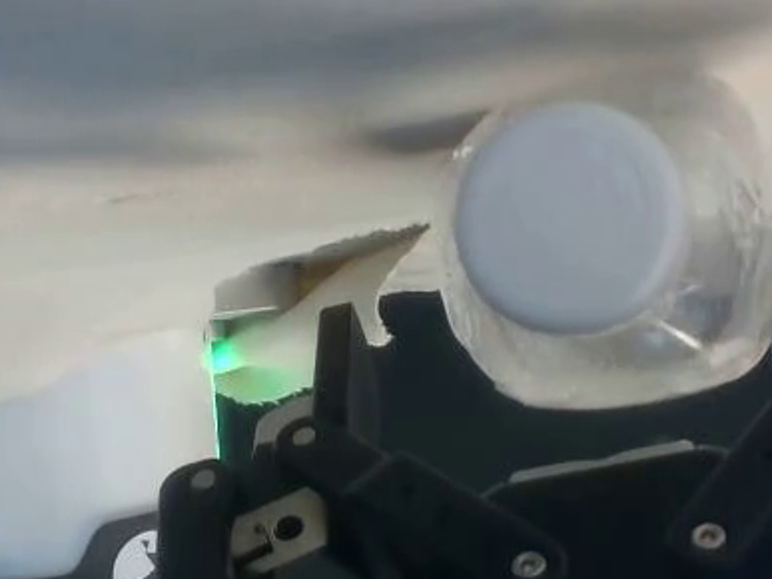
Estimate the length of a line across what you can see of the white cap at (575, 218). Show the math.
Actual size ≈ 3.2 cm
Edge pixels: (453, 229), (685, 209)
Size in pixels = √((685 − 453)² + (229 − 209)²) = 233 px
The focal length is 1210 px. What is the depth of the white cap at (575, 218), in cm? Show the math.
Depth = focal length × actual size ÷ size in pixels = 1210 × 3.2 ÷ 233 = 16.6 cm
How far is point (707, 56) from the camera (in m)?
0.216
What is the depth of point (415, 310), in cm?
99.5
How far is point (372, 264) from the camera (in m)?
0.492
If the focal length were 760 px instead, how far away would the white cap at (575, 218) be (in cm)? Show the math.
Depth = focal length × actual size ÷ size in pixels = 760 × 3.2 ÷ 233 = 10.4 cm
